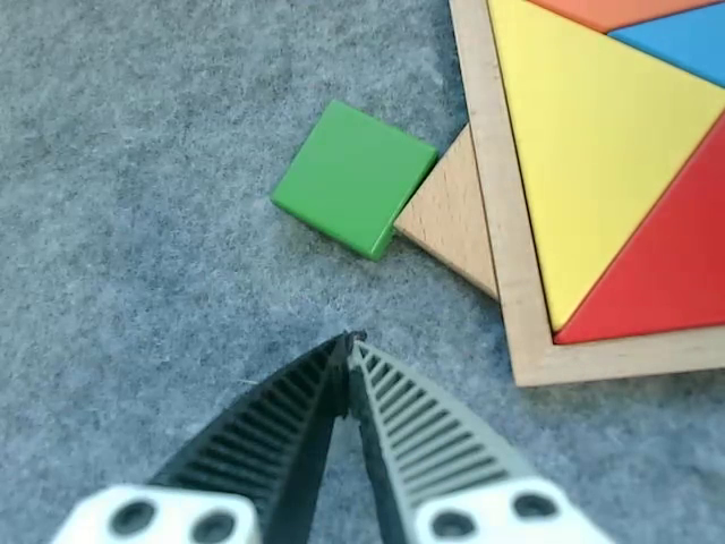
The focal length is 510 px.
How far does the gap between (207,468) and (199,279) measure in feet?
0.287

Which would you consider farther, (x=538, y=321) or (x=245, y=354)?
(x=245, y=354)

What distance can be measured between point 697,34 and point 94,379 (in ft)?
0.653

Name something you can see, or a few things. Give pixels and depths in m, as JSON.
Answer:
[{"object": "plain wooden triangle", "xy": [452, 215], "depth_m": 0.138}, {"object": "green square", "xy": [354, 179], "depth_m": 0.145}]

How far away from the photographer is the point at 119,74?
7.45 inches

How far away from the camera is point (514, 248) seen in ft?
0.430

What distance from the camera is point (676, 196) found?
12.1cm

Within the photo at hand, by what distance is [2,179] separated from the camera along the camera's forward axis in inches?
7.71

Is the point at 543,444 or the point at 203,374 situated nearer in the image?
the point at 543,444

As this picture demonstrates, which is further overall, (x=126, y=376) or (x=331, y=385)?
(x=126, y=376)

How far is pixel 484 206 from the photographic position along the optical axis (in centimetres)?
13.6

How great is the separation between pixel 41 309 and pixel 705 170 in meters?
0.205

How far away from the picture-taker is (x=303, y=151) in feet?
0.491

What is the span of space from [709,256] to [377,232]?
7.9 centimetres

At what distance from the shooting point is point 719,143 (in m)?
0.120

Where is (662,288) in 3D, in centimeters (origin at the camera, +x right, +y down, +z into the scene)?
(6.9, 0.4, 11.9)

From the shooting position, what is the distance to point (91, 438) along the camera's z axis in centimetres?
16.5

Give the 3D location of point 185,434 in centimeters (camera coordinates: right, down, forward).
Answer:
(-5.4, 5.0, 15.7)
